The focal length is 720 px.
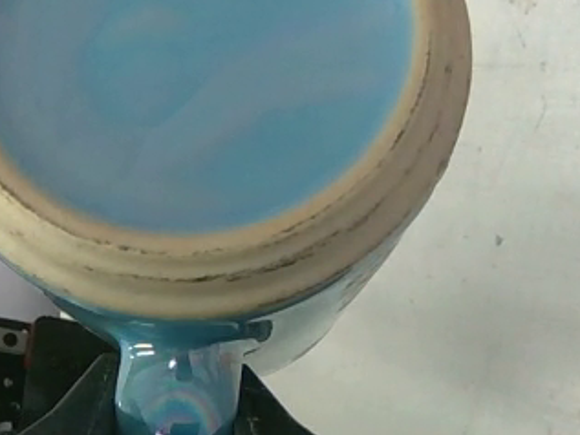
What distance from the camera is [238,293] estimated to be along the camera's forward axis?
0.298 ft

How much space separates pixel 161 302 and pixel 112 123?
1.00 inches

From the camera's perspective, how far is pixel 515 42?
409 mm

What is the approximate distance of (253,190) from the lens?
9.5 cm

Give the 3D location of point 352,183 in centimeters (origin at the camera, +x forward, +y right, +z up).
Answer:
(9.6, 0.8, 0.4)

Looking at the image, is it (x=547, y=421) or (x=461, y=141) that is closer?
(x=547, y=421)

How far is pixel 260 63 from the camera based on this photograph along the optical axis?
101mm

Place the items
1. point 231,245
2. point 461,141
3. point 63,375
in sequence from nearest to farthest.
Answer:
1. point 231,245
2. point 63,375
3. point 461,141

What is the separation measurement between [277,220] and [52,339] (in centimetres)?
21.7

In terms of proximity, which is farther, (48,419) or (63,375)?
(63,375)

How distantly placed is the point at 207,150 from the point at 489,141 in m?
0.345

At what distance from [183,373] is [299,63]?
46 mm

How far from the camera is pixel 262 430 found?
97 millimetres

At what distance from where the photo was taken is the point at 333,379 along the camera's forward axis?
50.3 centimetres

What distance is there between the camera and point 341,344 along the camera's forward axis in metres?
0.499

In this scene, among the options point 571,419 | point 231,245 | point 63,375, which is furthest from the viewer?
point 571,419

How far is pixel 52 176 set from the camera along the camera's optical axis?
0.092m

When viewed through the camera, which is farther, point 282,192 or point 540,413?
point 540,413

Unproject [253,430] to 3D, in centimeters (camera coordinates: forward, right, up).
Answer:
(9.7, -0.5, -2.9)

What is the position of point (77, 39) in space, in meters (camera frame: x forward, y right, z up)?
(0.101, -0.030, 0.025)

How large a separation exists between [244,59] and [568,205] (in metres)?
0.321

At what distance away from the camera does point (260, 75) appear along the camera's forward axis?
0.101 metres
